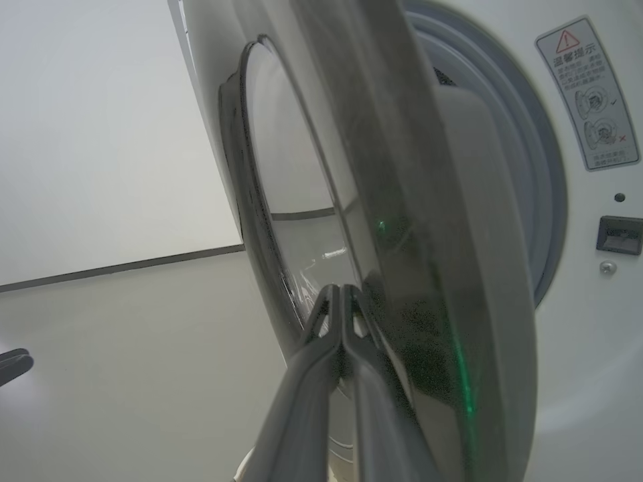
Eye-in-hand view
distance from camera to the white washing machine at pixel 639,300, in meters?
0.16 m
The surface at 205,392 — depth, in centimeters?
76 cm
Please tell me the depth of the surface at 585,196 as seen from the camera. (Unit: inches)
7 in
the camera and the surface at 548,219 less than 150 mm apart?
No
